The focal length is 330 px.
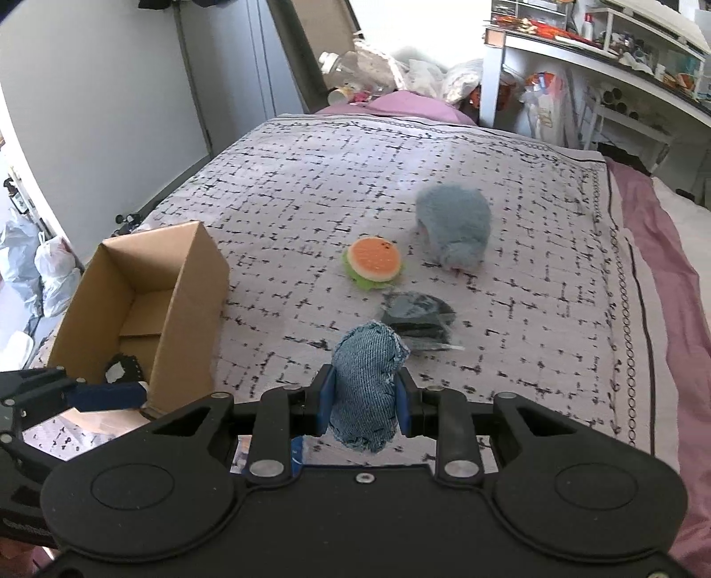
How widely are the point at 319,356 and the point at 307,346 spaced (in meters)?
0.017

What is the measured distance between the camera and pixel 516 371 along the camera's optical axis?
0.264 m

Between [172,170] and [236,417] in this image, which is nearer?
[236,417]

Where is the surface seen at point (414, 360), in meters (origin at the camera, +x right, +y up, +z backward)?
(0.042, -0.059, -0.281)

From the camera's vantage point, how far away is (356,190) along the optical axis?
47.6 cm

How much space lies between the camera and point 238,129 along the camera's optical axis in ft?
4.670

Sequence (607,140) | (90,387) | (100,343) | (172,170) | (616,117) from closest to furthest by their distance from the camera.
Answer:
1. (90,387)
2. (100,343)
3. (616,117)
4. (607,140)
5. (172,170)

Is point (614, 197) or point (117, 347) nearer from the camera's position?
point (117, 347)

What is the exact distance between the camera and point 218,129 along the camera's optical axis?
1.462 metres

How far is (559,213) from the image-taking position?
414 mm

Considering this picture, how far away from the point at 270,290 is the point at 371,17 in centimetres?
108.7

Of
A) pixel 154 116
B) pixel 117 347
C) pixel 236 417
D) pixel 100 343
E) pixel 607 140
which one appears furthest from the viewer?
pixel 154 116

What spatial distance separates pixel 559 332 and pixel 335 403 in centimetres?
25.7

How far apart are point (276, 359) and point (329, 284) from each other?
9.8 cm

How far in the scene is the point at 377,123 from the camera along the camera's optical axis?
2.028 feet

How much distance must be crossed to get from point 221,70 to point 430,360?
5.225 feet

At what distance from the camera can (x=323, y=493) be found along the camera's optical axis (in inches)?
1.98

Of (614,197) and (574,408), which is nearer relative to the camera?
(574,408)

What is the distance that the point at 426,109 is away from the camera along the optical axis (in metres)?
0.688

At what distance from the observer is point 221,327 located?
33.2cm

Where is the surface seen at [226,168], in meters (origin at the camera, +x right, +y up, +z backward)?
(-0.260, 0.232, -0.553)

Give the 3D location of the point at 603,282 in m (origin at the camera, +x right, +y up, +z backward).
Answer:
(0.284, 0.011, -0.321)

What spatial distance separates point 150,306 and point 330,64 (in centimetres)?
77.3
